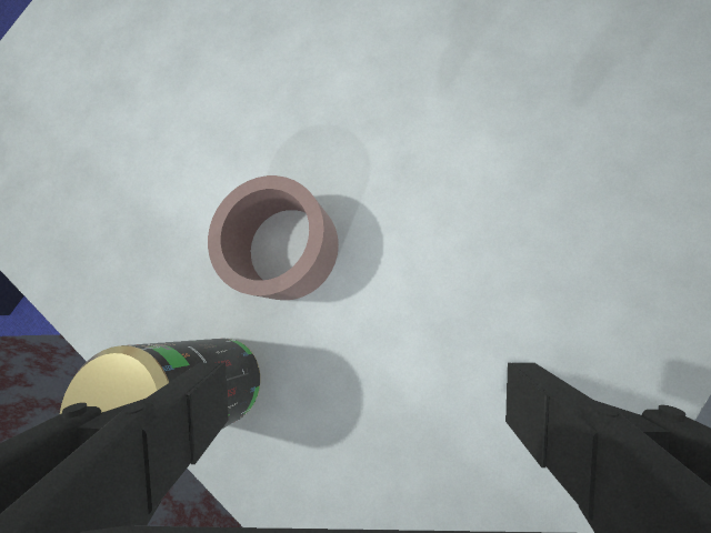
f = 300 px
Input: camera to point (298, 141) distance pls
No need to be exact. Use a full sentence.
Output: Point (298, 141) has a depth from the camera of 31 centimeters.
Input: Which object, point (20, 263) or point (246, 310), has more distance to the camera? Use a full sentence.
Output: From the camera's viewpoint, the farther of point (20, 263) and point (246, 310) is point (20, 263).
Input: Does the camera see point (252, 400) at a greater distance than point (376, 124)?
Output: No
